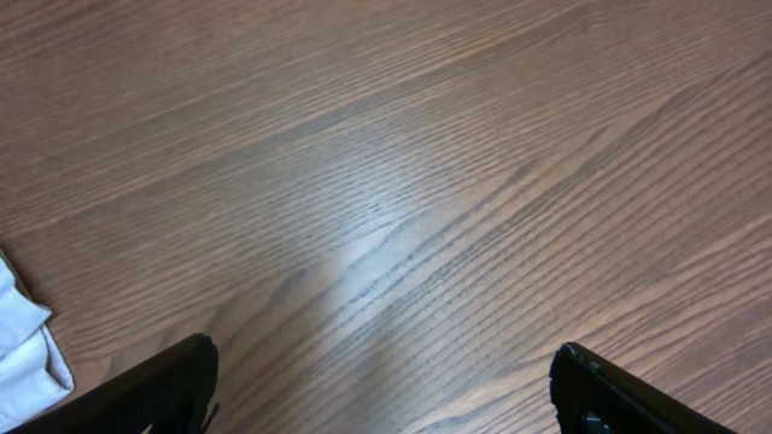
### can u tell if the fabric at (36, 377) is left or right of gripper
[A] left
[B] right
[A]

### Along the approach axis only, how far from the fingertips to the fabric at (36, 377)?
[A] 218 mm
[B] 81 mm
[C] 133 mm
[B]

